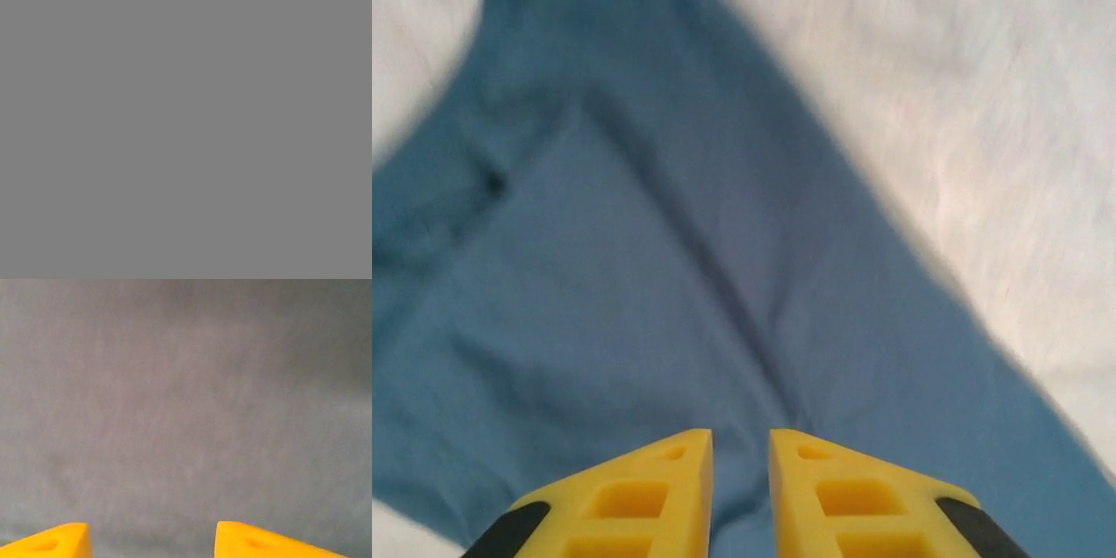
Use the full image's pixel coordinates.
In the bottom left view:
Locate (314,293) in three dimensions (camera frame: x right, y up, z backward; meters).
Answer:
(0.034, 0.034, -0.112)

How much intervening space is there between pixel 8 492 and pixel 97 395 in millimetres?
73

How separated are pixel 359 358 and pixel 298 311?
0.82 inches

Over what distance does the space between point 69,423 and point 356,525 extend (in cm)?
10.4

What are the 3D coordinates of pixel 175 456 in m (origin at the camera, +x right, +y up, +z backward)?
(-0.004, -0.013, -0.148)

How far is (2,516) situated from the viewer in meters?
0.189

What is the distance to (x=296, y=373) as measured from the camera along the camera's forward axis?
123 mm

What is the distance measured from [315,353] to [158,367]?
0.048m

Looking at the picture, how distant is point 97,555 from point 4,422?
7.0 cm

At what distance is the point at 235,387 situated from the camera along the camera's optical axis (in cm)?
13.0

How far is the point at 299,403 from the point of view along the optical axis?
0.413 feet

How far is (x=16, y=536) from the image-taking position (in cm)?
19.1

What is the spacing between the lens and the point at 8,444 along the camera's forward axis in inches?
6.76

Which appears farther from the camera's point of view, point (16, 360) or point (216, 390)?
point (16, 360)

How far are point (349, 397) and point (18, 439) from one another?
126mm

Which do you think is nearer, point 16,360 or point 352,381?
point 352,381

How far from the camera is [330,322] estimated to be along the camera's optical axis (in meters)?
0.114

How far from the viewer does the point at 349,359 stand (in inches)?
4.60

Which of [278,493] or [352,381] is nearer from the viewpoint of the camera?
[352,381]

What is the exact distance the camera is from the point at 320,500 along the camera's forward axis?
0.449 ft

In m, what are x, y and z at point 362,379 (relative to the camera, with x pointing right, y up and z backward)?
(0.048, 0.011, -0.118)
